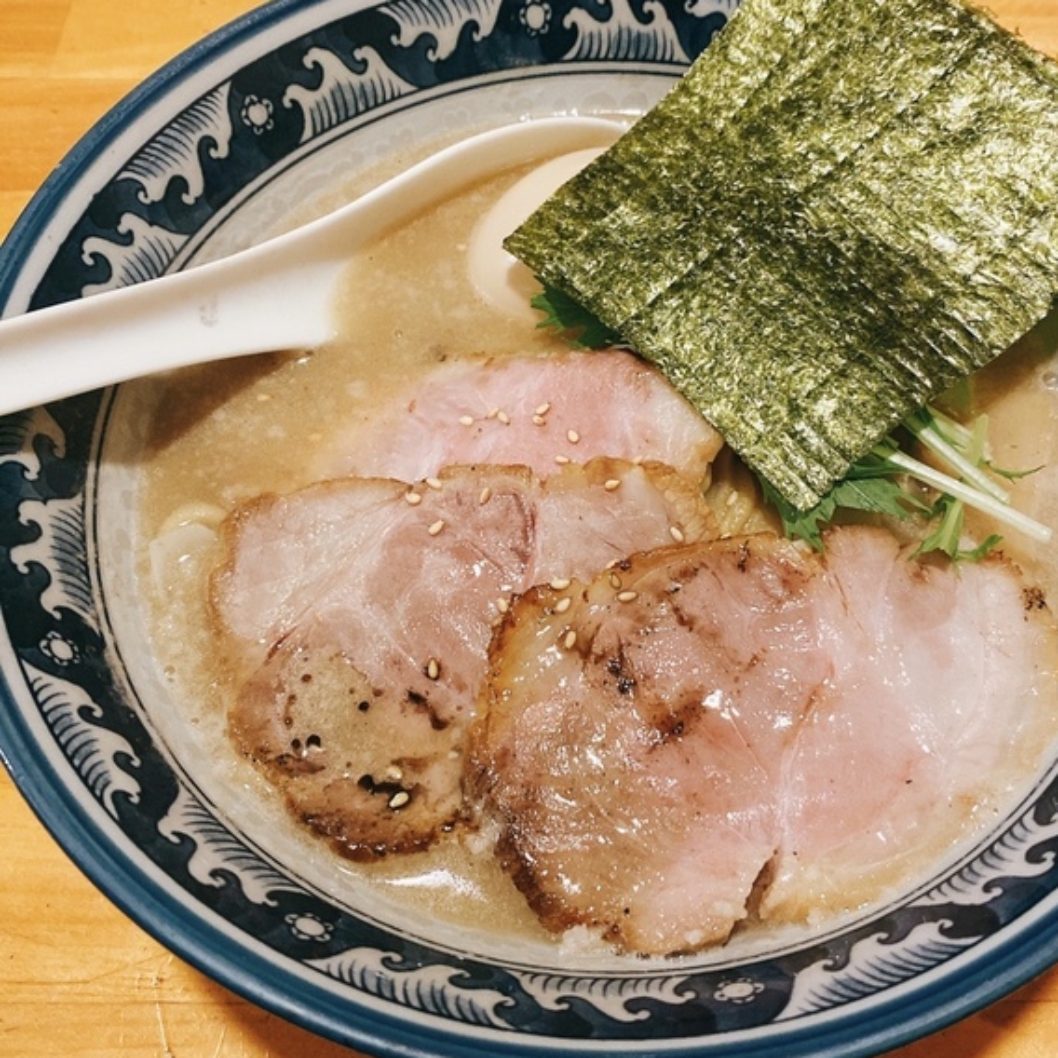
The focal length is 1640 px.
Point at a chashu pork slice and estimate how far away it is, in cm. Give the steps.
Pixel: (753, 729)
Edges: (479, 796), (1055, 656)
Span in the image = √((1055 - 479)² + (796 - 656)²) = 593 px
True span ≈ 10.0 cm
Distance = focal length × true span / span in the image = 1640 × 10.0 / 593 = 27.7 cm
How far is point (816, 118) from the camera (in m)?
0.304
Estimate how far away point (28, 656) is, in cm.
26.5
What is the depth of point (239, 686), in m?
0.288
